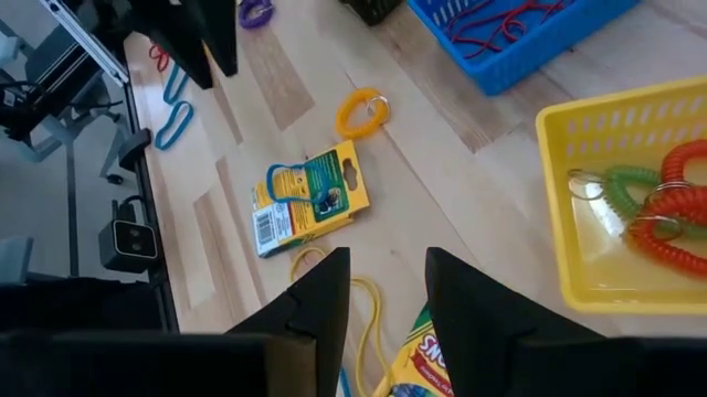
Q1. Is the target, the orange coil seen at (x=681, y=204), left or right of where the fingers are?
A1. Right

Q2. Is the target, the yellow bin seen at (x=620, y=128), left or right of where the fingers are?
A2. Right

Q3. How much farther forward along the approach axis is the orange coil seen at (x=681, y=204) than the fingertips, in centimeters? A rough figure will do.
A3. Around 8 centimeters

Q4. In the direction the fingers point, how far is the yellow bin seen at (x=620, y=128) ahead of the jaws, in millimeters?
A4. Around 114 millimeters

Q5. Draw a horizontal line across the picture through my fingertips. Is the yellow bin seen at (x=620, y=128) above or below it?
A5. Above

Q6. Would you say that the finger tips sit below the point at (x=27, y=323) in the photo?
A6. No

